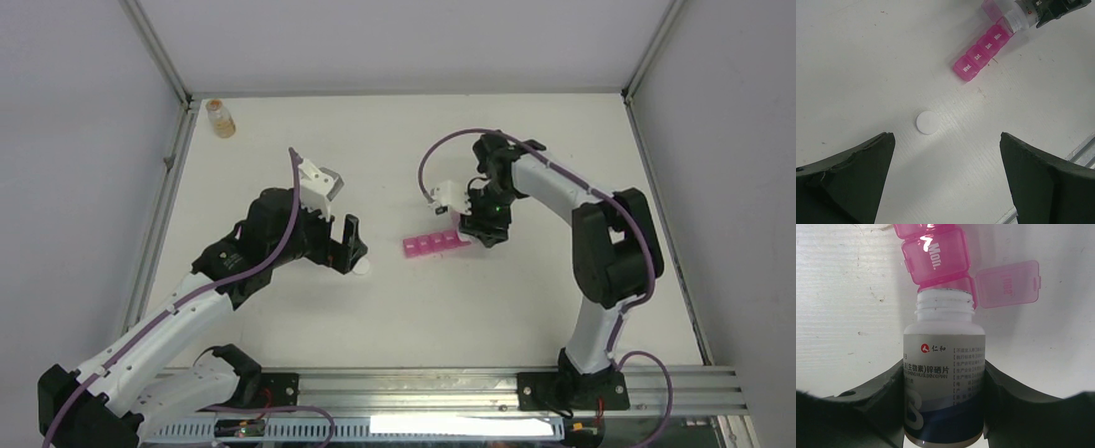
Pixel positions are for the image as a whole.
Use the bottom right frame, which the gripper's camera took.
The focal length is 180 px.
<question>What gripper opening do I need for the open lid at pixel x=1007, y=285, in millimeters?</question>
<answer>27 mm</answer>
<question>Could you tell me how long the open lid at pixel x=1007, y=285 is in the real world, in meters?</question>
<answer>0.040 m</answer>
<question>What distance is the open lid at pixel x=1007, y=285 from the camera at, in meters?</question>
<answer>0.118 m</answer>
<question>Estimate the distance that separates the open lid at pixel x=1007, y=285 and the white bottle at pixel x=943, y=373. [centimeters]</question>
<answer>7.2 cm</answer>
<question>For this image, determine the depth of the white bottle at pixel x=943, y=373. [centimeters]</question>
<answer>9.1 cm</answer>
